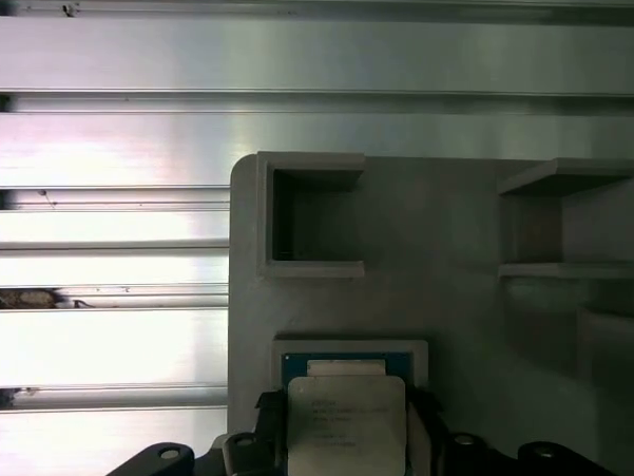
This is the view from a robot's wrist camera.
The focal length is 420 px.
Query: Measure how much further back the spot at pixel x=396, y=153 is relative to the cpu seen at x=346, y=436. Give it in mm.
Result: Approximately 29 mm.
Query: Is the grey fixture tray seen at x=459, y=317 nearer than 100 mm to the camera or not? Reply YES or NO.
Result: NO
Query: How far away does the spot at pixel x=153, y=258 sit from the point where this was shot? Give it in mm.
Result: Its depth is about 170 mm.
